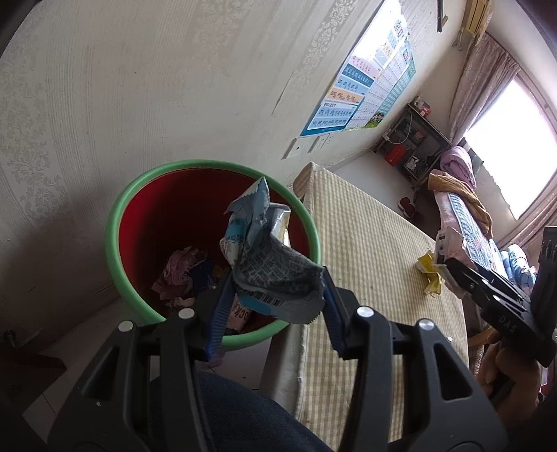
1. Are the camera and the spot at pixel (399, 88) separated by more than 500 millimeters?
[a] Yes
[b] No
[a] Yes
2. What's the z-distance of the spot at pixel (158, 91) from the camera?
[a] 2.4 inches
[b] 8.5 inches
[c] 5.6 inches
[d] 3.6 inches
[b] 8.5 inches
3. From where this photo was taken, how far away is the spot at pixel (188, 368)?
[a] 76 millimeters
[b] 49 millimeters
[b] 49 millimeters
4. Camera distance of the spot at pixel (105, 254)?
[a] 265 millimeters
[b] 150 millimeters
[b] 150 millimeters
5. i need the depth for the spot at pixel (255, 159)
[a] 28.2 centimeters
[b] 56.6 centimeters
[b] 56.6 centimeters
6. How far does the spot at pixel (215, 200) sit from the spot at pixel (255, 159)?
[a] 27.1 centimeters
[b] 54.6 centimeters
[a] 27.1 centimeters
